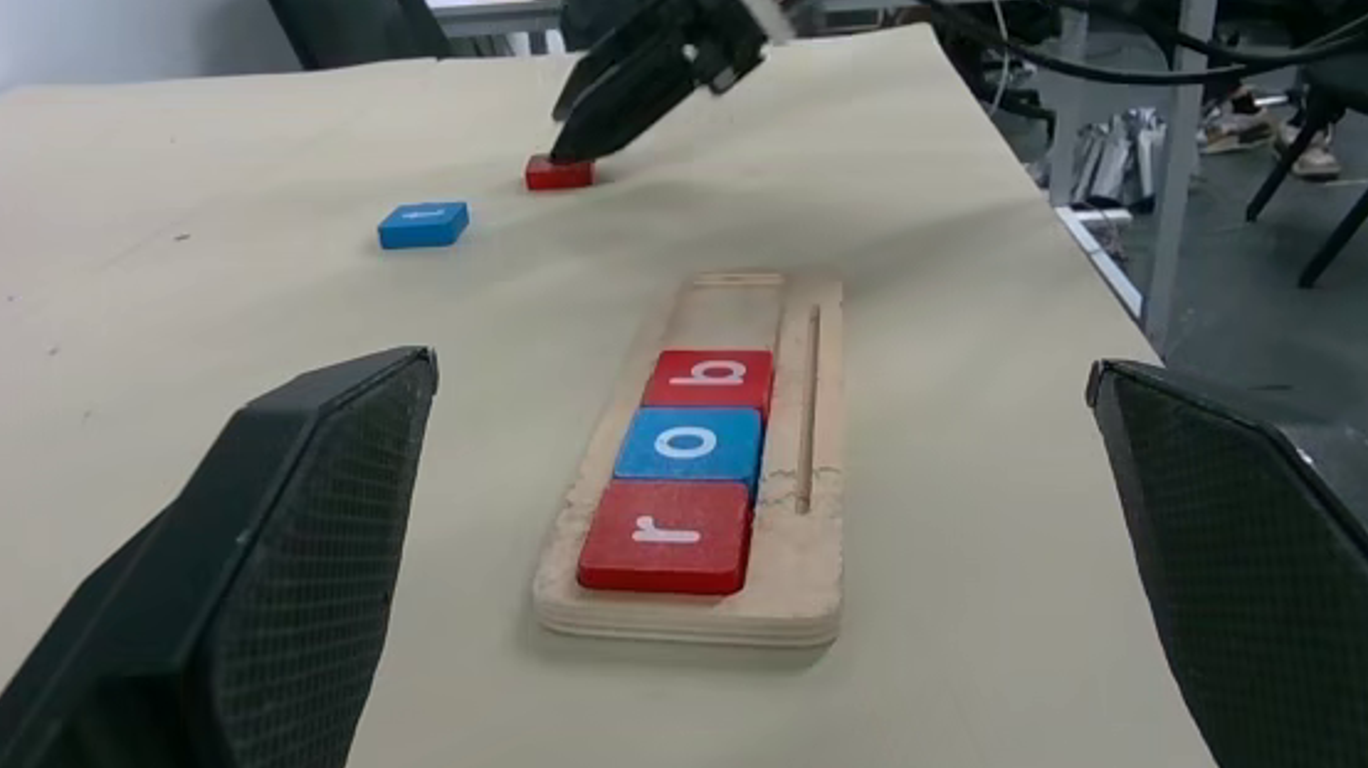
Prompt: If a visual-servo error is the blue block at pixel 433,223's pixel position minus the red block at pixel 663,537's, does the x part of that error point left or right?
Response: left

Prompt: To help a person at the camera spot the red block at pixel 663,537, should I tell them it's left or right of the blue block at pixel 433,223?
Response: right

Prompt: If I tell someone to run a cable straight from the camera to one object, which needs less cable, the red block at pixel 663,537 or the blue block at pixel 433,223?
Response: the red block

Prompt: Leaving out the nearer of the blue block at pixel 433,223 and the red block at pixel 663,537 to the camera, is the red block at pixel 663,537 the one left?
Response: no

